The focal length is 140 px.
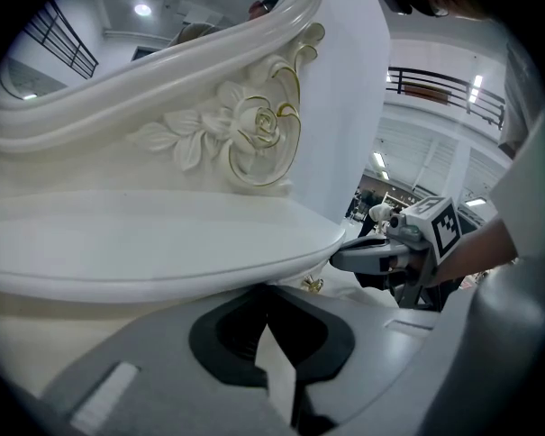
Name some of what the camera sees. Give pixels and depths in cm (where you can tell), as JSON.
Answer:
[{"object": "small gold knob", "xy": [315, 283]}, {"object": "raised shelf", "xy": [159, 248], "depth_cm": 6.0}, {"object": "carved rose", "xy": [263, 126], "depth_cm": 14.7}]

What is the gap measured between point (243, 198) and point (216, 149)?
72 mm

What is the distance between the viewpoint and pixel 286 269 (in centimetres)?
8.8

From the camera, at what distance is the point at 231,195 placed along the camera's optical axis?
18.2 centimetres

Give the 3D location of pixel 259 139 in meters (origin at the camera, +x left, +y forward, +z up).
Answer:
(0.015, 0.151, 0.096)

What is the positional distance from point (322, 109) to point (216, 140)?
0.232m

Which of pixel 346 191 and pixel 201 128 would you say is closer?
pixel 201 128

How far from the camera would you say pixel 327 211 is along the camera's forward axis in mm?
487

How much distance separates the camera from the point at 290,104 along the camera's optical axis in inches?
6.66

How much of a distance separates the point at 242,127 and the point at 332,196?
40.9 cm

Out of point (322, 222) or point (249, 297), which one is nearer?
point (249, 297)

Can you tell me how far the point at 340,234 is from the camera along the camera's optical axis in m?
0.171

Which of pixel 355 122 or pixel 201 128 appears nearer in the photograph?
pixel 201 128

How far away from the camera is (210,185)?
161mm

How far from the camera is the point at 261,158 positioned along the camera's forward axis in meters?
0.188

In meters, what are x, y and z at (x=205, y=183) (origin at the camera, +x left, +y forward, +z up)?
(0.083, 0.157, 0.044)

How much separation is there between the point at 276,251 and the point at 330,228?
11.8 cm

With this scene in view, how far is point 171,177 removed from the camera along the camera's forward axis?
0.419 ft
